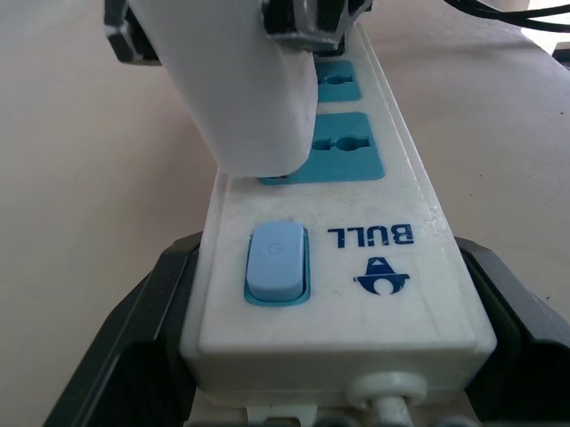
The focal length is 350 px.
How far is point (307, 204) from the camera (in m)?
0.080
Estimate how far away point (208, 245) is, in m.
0.075
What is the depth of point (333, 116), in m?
0.104
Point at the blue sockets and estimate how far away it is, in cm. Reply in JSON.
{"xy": [346, 151], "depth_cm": 9.2}
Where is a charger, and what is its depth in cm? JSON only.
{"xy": [240, 98], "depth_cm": 6.1}
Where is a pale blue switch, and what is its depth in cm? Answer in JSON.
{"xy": [275, 261], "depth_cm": 6.6}
